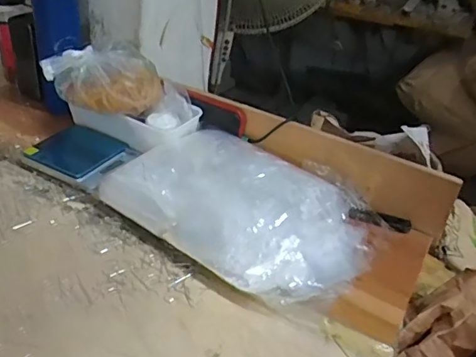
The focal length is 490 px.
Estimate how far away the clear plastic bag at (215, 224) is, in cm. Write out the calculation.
Edge pixels: (133, 159), (360, 273)
True size ~ 30.6 cm
Size in the image = sqrt((360 - 133)**2 + (273 - 159)**2) = 254 px
Depth = focal length * true size / size in the image = 490 * 30.6 / 254 = 59.0 cm
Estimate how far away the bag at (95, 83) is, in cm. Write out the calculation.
Edge pixels: (43, 71), (162, 82)
True size ~ 16.4 cm
Size in the image = sqrt((162 - 43)**2 + (82 - 71)**2) = 120 px
Depth = focal length * true size / size in the image = 490 * 16.4 / 120 = 67.0 cm
